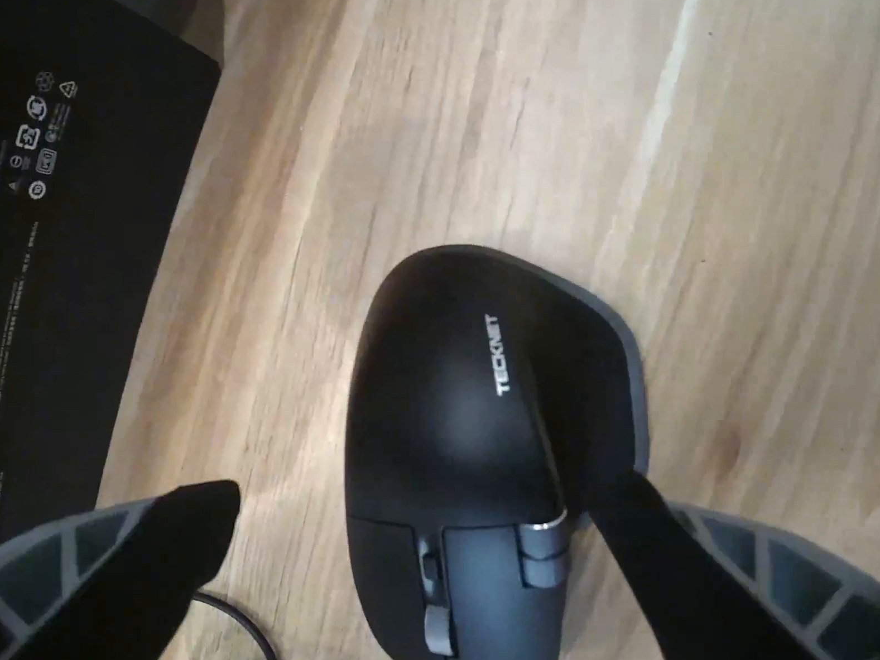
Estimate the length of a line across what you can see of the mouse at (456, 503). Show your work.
Physical size ≈ 11.6 cm
Edge pixels: (391, 657), (555, 276)
Apparent size = √((555 - 391)² + (657 - 276)²) = 415 px
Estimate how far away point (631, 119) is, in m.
0.140
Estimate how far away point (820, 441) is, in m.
0.128
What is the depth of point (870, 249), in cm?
12.1
